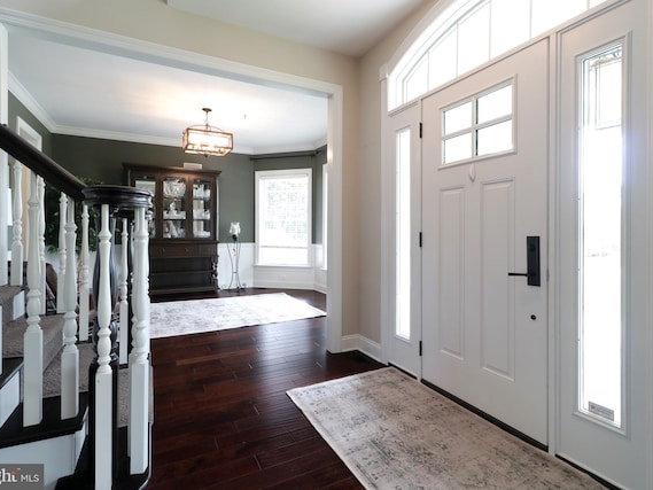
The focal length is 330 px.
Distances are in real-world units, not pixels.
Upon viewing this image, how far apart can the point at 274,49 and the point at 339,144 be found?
0.97m

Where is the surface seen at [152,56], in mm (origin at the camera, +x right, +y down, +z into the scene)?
(-1281, -1384, 2480)

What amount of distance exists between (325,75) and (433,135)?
132 cm

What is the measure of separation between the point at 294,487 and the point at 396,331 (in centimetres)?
158

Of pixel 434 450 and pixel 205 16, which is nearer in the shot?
pixel 434 450

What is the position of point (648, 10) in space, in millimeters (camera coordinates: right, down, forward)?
(1329, -964, 1357)

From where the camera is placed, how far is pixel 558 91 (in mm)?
1696

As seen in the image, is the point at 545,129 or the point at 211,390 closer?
the point at 545,129

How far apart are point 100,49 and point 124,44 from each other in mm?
173

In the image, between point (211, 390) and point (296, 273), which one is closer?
point (211, 390)

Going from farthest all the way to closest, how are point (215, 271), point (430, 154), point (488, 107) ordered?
point (215, 271) > point (430, 154) > point (488, 107)

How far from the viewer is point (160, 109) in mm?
4658

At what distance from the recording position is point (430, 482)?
1551 mm

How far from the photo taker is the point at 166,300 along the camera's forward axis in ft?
18.2

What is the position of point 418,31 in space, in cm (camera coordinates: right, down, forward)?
(70, -162, 253)

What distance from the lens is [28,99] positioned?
4260 mm

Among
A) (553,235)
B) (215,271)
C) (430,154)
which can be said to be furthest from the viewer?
(215,271)

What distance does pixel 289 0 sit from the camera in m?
2.47

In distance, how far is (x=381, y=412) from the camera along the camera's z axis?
2.15 m

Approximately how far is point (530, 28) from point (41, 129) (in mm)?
6133

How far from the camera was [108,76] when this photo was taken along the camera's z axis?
3685 millimetres

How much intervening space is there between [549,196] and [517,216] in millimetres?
204

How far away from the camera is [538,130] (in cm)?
178
